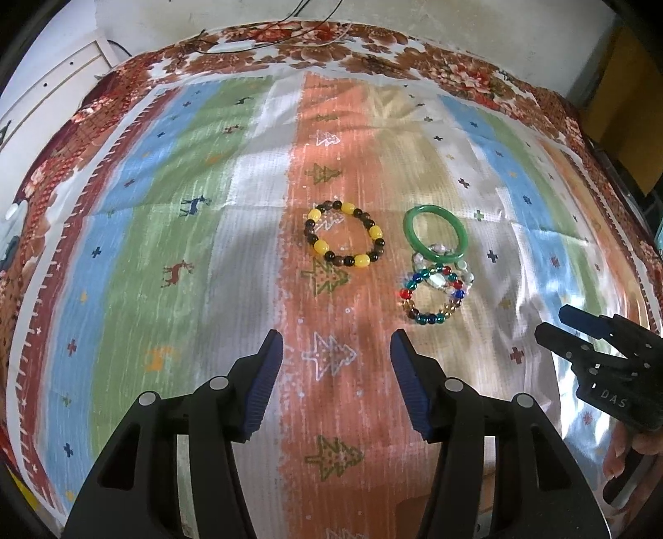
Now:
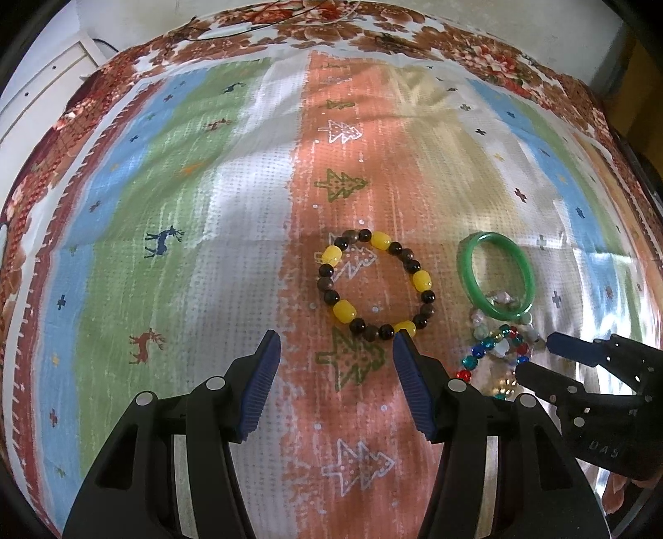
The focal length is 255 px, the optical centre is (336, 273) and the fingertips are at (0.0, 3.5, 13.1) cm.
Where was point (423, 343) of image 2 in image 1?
[376, 271]
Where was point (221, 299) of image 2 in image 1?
[238, 240]
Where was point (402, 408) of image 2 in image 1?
[360, 311]
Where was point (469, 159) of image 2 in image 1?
[423, 157]
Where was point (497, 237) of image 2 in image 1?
[437, 209]
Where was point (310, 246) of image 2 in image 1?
[300, 210]
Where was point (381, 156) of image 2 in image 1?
[353, 155]
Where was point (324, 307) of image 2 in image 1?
[308, 245]
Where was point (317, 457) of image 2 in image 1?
[299, 343]
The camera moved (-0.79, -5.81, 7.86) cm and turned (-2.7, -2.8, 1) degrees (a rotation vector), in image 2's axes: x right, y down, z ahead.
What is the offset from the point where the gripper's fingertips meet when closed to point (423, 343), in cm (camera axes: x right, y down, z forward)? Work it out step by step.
Match in image 1: (376, 271)
Lens distortion: small
Without the rotation = (376, 271) rotated by (2.7, 2.8, -1) degrees = (389, 258)
Disparity in y = 258 - 343 = -85 px
Pixels from centre = 258 - 273 = -15 px
Depth = (focal length * move down - pixels from centre * move ahead) / disparity = (255 * (-5.81) - (-15) * 7.86) / (-85) = (-1481.55 - (-117.9)) / (-85) = -1363.65 / (-85) = 16.0 cm
Right of the camera ~ 5.8 cm
Down from the camera ~ 4.6 cm
From the fingertips = (right, down, depth) - fingertips = (5.8, 4.6, 16.0) - (0.0, 3.5, 13.1) = (5.8, 1.1, 2.9) cm
Would closing now pinch that exact spot? no
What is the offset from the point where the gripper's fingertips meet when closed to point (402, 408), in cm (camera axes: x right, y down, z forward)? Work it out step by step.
Match in image 1: (360, 311)
Lens distortion: too large to triangulate
Estimated depth ~ 13.3 cm
Right of the camera ~ 3.9 cm
Down from the camera ~ 8.0 cm
From the fingertips = (right, down, depth) - fingertips = (3.9, 8.0, 13.3) - (0.0, 3.5, 13.1) = (3.9, 4.5, 0.2) cm
Would closing now pinch that exact spot? no
